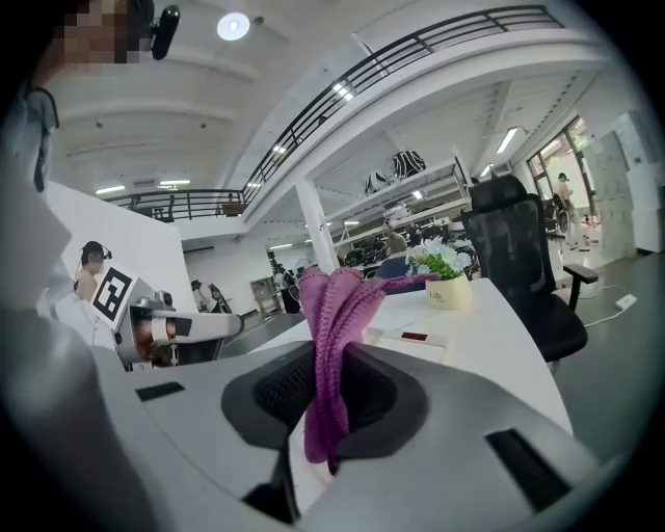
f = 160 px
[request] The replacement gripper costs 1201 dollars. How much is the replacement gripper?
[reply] The replacement gripper costs 1201 dollars.
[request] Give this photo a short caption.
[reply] Gripper holding a purple cloth
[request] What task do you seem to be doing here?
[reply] I seem to be picking up or moving a purple cloth above a white table.
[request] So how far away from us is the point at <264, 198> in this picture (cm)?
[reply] 315.0
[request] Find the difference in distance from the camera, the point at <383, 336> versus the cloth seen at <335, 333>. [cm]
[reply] 14.0
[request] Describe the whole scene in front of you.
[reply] A gripper holds a bunched purple cloth over a white table, with a potted plant with pale flowers further back. A black office chair stands to the right, and another gripper-like device with a black-and-white square marker is on the left. Behind them is a large, bright room with white shelving, a few people and an upper level with a dark railing.
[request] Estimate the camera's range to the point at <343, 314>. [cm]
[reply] 9.6
